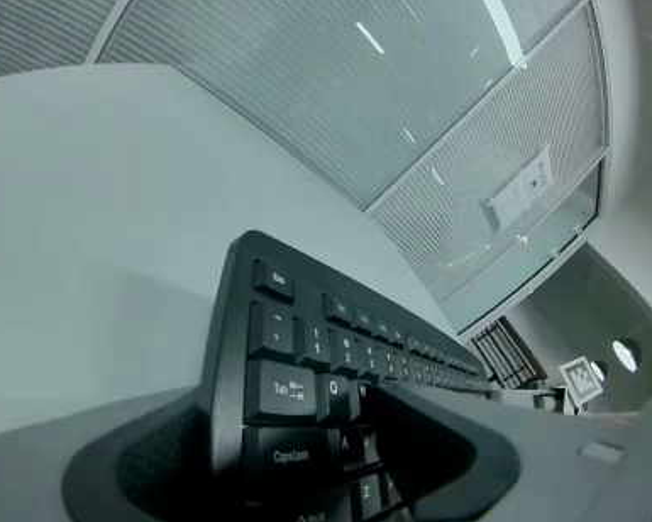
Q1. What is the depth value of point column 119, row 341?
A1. roughly 0.089 m

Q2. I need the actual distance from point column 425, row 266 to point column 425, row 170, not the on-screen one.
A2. roughly 0.644 m

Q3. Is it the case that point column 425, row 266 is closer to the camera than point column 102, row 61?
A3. nope

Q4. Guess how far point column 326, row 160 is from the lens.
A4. roughly 0.907 m

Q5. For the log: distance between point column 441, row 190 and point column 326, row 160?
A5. roughly 0.599 m

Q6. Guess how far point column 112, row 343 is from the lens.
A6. roughly 0.086 m

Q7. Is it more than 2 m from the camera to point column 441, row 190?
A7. nope

